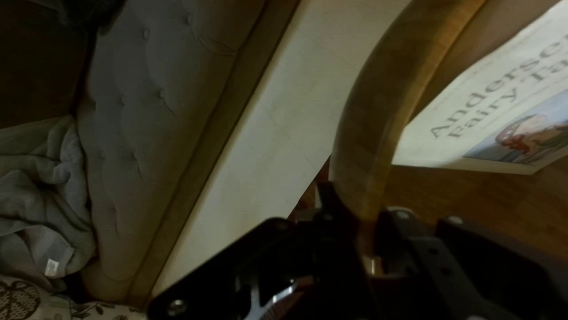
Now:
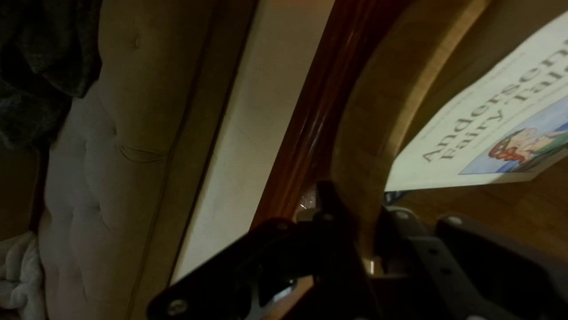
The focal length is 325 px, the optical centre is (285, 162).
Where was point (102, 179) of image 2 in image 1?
[170, 67]
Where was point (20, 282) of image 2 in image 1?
[61, 161]
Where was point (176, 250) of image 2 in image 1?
[221, 146]
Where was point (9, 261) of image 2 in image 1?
[51, 140]
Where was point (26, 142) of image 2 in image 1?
[81, 21]
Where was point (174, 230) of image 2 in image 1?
[224, 128]
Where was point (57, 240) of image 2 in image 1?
[103, 125]
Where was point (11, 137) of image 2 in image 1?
[69, 12]
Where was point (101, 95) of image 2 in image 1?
out of view
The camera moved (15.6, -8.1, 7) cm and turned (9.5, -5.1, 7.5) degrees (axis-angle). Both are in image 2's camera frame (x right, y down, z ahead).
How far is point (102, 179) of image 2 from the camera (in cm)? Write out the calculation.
In image 1: (170, 67)
Lens distortion: small
Without the rotation = (170, 67) rotated by (-9.5, 5.1, -7.5) degrees = (197, 138)
Parallax in x = 197 - 102 = 95 px
Pixels from centre = 197 - 285 = -88 px
Depth = (focal length · move right - pixels from centre · move ahead) / parallax = (325 · 15.6 - (-88) · 7) / 95 = (5070 - (-616)) / 95 = 5686 / 95 = 59.9 cm
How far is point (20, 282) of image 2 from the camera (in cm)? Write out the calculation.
In image 1: (61, 161)
Lens distortion: small
Without the rotation = (61, 161) rotated by (-9.5, 5.1, -7.5) degrees = (102, 240)
Parallax in x = 102 - 20 = 82 px
Pixels from centre = 102 - 285 = -183 px
Depth = (focal length · move right - pixels from centre · move ahead) / parallax = (325 · 15.6 - (-183) · 7) / 82 = (5070 - (-1281)) / 82 = 6351 / 82 = 77.5 cm
